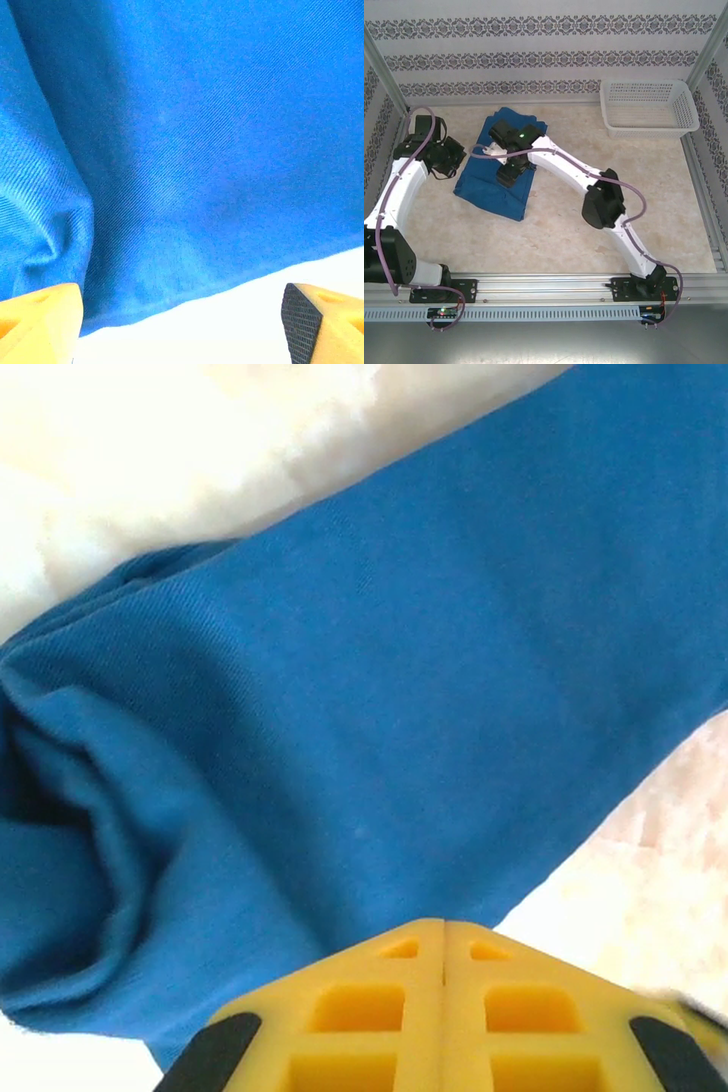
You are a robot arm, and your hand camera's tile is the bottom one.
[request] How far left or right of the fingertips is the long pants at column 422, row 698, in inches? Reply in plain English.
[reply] The off-center distance of the long pants at column 422, row 698 from the gripper centerline is 0.5 inches to the left.
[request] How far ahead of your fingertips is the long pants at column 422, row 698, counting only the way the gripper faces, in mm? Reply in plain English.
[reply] For the fingertips to be even with the long pants at column 422, row 698, the arm must advance 191 millimeters.
